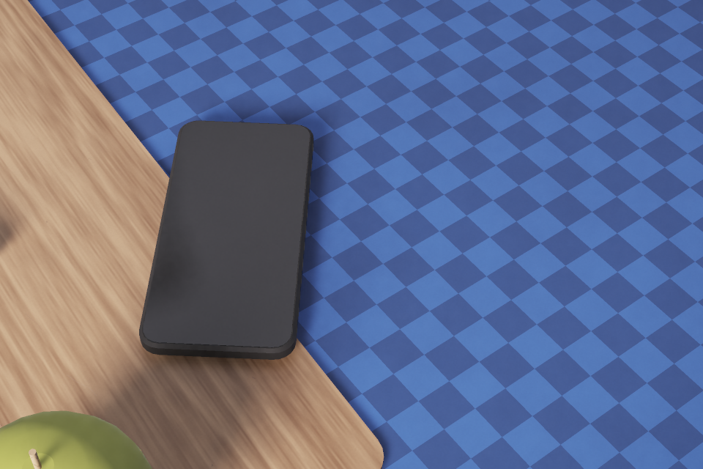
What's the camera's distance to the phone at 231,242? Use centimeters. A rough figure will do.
54
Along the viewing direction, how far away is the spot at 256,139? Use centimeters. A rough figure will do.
59
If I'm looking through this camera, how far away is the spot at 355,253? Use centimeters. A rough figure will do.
55
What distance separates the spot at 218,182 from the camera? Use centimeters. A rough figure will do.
57
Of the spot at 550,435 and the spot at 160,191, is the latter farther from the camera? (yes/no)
yes
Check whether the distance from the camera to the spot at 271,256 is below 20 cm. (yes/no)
no
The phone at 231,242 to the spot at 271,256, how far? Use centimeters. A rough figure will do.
2
